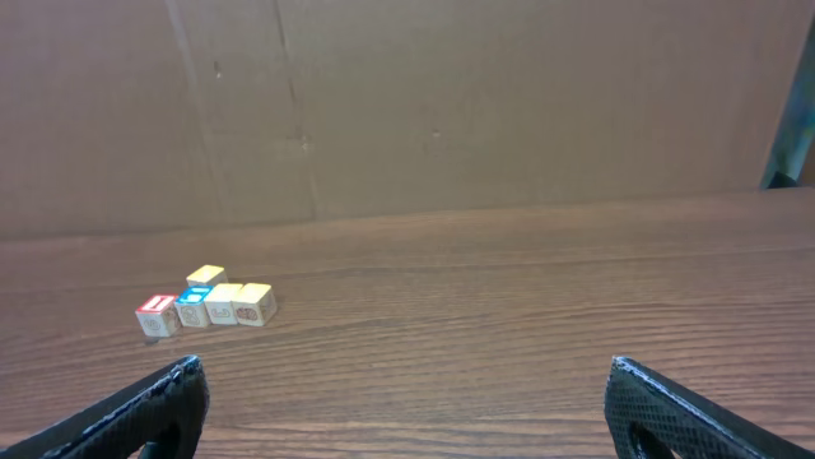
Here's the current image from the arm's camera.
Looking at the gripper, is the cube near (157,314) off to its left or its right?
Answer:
Left.
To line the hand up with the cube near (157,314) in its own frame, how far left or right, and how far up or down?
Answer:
Left 245 mm, down 175 mm.
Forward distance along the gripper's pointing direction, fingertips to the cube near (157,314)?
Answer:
259 mm.
